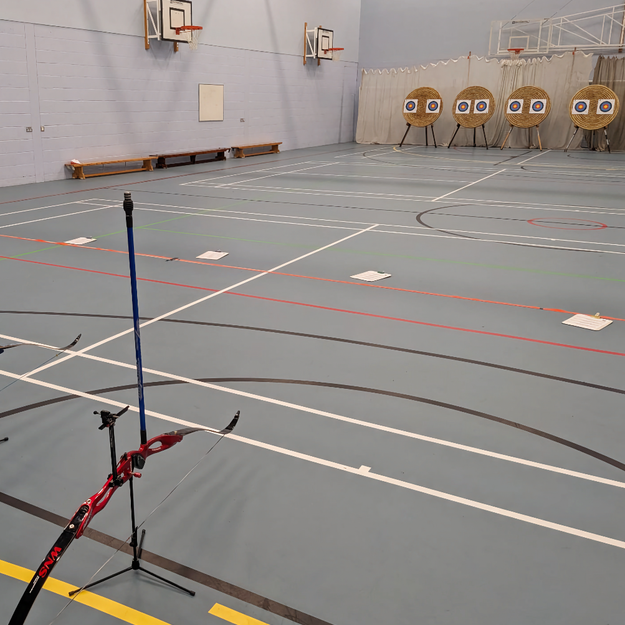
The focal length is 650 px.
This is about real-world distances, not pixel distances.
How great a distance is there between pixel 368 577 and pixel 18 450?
163cm

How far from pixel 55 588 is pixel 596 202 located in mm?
9489

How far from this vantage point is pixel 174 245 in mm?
6734

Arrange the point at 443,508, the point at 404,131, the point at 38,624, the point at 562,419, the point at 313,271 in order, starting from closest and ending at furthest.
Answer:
1. the point at 38,624
2. the point at 443,508
3. the point at 562,419
4. the point at 313,271
5. the point at 404,131

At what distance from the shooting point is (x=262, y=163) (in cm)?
1464

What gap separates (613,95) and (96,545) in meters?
18.5

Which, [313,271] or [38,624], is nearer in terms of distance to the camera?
[38,624]

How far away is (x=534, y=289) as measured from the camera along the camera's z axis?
5.35 metres

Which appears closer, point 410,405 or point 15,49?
point 410,405

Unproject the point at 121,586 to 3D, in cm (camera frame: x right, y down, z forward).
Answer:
(-59, 85, 202)

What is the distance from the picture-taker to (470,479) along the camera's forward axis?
2.62 meters

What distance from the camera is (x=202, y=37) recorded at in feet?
46.1

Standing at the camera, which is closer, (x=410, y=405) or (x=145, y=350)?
(x=410, y=405)

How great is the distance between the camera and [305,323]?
4.46 meters

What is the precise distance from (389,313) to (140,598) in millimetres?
3064

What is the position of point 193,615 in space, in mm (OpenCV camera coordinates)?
(-350, 892, 1905)

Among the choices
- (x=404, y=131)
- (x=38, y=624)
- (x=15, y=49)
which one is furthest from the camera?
(x=404, y=131)

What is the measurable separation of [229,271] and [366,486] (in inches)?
140

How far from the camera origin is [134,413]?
3136 millimetres

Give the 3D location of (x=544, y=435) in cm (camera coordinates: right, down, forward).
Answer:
(108, 57, 298)

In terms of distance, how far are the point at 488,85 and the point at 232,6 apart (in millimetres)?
8209

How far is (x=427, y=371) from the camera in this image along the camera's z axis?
3678 millimetres

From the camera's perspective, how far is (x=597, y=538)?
227cm
